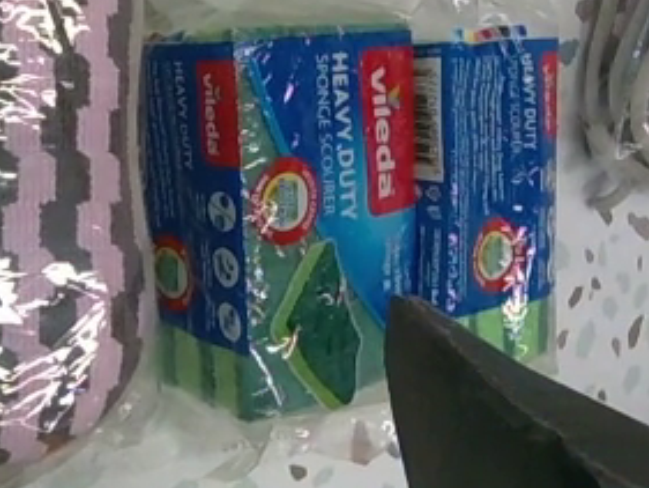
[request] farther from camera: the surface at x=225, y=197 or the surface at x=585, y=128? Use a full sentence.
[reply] In terms of distance to the camera, between the surface at x=225, y=197 and the surface at x=585, y=128 the larger belongs to the surface at x=585, y=128.
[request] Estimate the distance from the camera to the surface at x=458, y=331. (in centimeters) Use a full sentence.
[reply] Relative to the camera, the surface at x=458, y=331 sits at a depth of 12.6 cm.
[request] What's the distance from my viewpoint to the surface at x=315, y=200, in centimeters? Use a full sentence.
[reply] The z-distance from the camera to the surface at x=315, y=200 is 26.5 cm.
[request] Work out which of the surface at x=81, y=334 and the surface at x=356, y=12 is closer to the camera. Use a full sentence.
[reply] In this photo, of the surface at x=81, y=334 and the surface at x=356, y=12, the one closer to the camera is the surface at x=81, y=334.
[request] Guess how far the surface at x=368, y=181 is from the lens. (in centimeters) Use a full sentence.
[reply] The camera is separated from the surface at x=368, y=181 by 27.8 cm.
